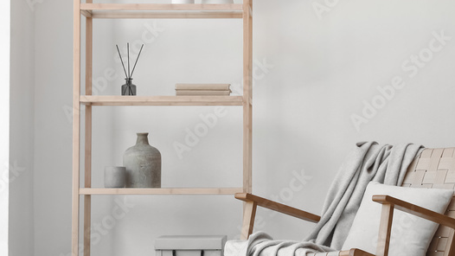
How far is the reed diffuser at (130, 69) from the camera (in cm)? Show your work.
Edge pixels: (128, 42), (128, 95)
Physical size: about 23.8 cm
Apparent size = 95 - 42 = 53 px
Focal length: about 850 px
Depth = focal length * physical size / apparent size = 850 * 23.8 / 53 = 381.7 cm
